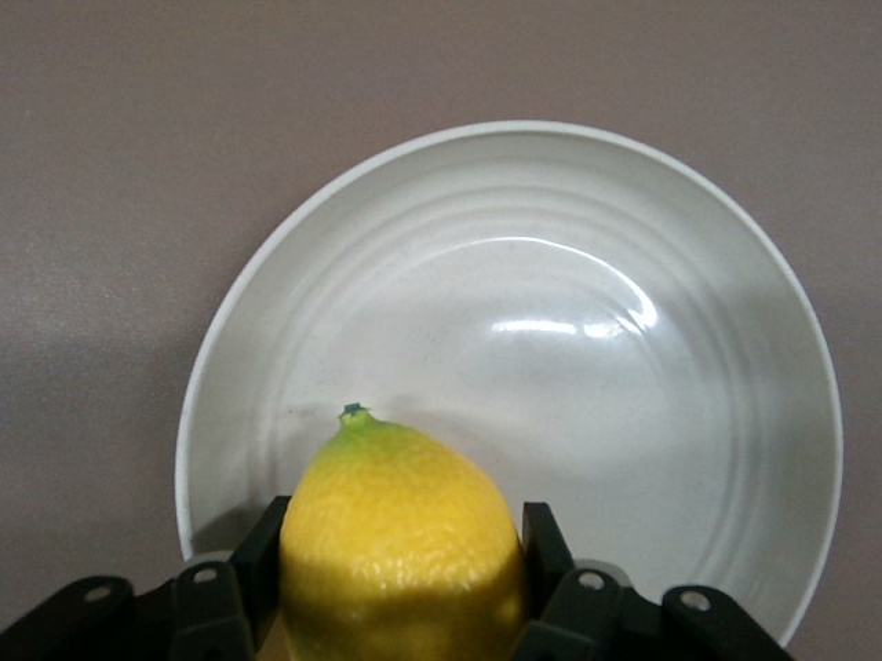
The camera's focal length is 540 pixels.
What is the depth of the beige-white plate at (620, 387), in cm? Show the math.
Actual size ≈ 18.8 cm
Edges: (215, 318), (840, 408)
Size in pixels = √((840 - 215)² + (408 - 318)²) = 631 px
Distance from the camera = focal length · actual size / size in pixels = 540 · 18.8 / 631 = 16.1 cm
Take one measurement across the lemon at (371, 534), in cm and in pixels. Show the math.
Actual size ≈ 5.7 cm
Edges: (280, 534), (517, 534)
Size in pixels = 517 - 280 = 237 px
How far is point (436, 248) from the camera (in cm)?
16.1
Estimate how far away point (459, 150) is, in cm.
14.8
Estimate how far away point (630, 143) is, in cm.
15.4
